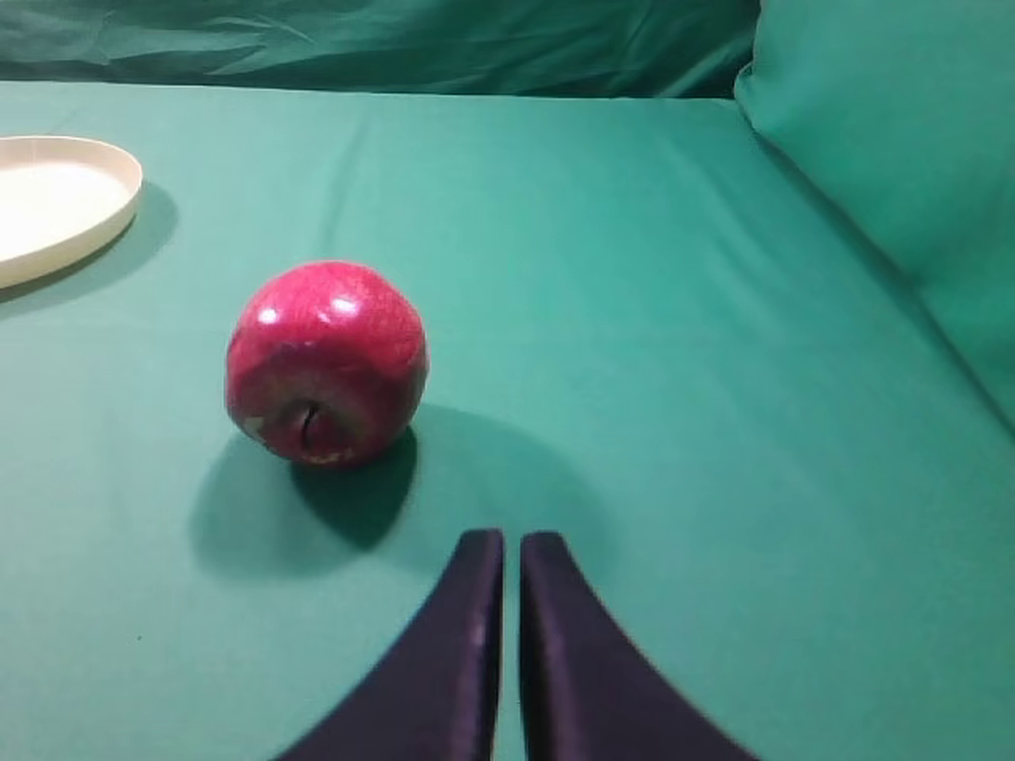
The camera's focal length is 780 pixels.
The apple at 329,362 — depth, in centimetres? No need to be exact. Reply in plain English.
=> The apple at 329,362 appears at a camera distance of 27 cm.
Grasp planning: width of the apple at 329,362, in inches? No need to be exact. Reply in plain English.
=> The span of the apple at 329,362 from edge to edge is 3 in.
